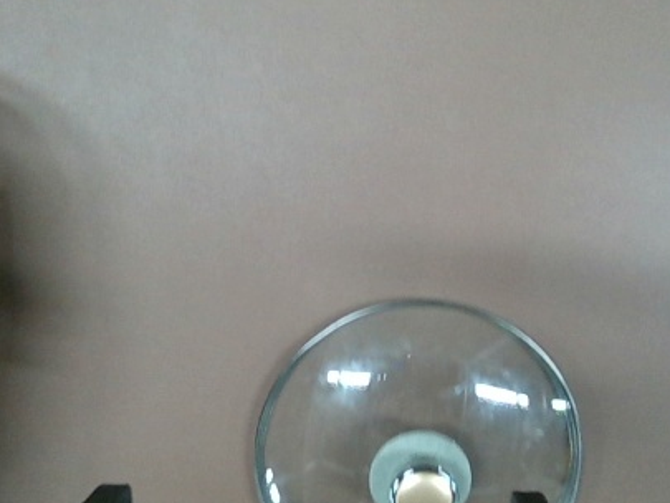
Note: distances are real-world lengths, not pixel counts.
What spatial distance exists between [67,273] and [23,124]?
10.5cm

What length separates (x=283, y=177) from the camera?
44.8 cm

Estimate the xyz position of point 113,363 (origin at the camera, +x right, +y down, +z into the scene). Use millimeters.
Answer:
(-159, 81, 465)

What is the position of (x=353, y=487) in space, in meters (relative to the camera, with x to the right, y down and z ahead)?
(0.014, 0.174, 0.465)

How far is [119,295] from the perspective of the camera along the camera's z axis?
459 millimetres

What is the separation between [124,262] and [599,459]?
0.374 m

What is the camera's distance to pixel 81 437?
47.1cm

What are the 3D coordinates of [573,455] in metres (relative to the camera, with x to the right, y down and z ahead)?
(0.176, 0.151, 0.459)

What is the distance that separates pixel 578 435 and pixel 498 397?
2.59 inches

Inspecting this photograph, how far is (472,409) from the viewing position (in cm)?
45.8

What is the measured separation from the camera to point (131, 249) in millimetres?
456

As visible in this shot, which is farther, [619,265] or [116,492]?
[619,265]

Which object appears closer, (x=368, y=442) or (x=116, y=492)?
(x=116, y=492)

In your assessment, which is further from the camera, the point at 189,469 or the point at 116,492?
the point at 189,469

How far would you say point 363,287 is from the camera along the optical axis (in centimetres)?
45.4

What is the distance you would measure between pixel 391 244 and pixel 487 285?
0.074 metres

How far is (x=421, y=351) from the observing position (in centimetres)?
45.5

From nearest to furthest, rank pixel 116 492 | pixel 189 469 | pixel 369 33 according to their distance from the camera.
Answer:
pixel 116 492 → pixel 369 33 → pixel 189 469

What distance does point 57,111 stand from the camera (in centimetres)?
44.7

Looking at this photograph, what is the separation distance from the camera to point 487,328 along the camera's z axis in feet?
1.486

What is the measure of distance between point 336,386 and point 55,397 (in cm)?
20.5

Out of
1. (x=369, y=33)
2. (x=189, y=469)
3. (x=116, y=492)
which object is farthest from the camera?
(x=189, y=469)

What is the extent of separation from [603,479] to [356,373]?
0.666ft
